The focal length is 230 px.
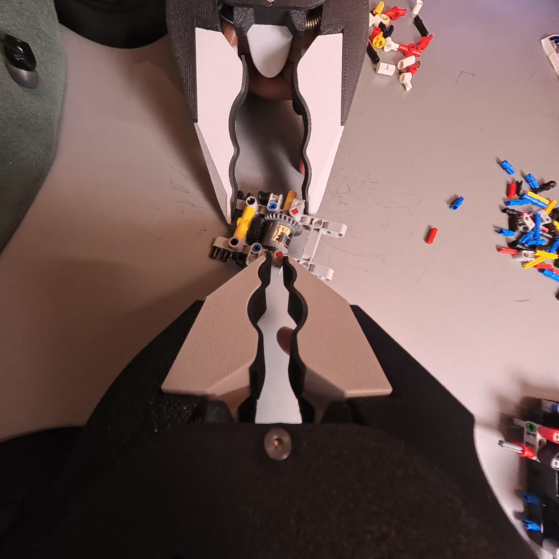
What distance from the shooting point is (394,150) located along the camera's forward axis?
0.217 metres

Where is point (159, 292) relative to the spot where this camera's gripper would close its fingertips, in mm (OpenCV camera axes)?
(-83, 23, 9)

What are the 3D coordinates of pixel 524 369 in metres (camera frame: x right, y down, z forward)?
(0.201, 0.074, 0.193)

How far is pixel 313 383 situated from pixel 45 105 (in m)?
0.239

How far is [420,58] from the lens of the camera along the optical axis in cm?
24.5

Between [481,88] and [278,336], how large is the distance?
1.105 feet

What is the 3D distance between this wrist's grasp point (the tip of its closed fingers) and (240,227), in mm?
35

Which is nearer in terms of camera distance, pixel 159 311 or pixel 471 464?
pixel 471 464

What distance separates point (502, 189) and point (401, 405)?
27.6 centimetres

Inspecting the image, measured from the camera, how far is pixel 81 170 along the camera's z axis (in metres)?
0.170

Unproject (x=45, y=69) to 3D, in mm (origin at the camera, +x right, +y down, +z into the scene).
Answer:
(-155, -139, 155)

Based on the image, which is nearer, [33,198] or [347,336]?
[347,336]

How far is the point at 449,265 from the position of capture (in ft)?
0.661

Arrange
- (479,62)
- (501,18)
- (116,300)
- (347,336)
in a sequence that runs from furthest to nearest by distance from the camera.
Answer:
(501,18) → (479,62) → (116,300) → (347,336)

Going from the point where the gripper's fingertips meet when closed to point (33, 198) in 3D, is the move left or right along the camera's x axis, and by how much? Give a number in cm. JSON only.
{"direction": "left", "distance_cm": 16.9}

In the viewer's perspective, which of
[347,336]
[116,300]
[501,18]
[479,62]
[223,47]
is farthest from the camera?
[501,18]

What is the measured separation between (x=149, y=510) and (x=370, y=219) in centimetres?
20.8

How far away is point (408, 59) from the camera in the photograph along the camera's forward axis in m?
0.231

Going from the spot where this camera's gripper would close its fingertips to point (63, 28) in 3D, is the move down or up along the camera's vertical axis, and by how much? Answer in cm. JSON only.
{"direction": "up", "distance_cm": 18.8}

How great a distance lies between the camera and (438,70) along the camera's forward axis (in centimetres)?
24.6

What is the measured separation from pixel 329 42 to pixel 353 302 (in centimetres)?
15.7

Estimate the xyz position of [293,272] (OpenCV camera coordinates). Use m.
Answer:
(0.007, -0.003, 0.117)

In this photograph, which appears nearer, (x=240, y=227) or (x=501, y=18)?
(x=240, y=227)

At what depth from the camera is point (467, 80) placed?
0.249 meters

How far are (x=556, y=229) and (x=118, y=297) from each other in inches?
14.89

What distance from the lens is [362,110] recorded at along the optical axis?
0.220 m

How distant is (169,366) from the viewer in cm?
7.0
